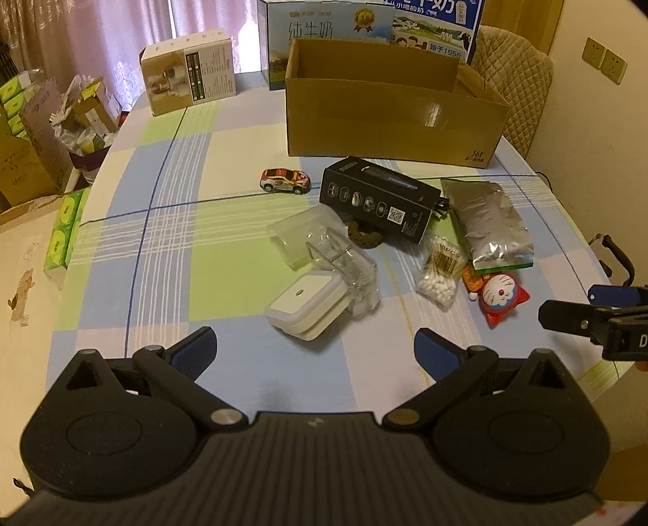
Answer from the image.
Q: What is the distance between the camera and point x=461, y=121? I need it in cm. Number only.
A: 36.5
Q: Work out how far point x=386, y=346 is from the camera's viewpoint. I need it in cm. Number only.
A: 27.0
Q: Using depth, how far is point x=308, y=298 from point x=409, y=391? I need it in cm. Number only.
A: 12.7
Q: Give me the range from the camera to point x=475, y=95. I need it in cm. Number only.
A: 42.1
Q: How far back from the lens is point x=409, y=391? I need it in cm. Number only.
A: 24.4
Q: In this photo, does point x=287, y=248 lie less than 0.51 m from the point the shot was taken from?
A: yep
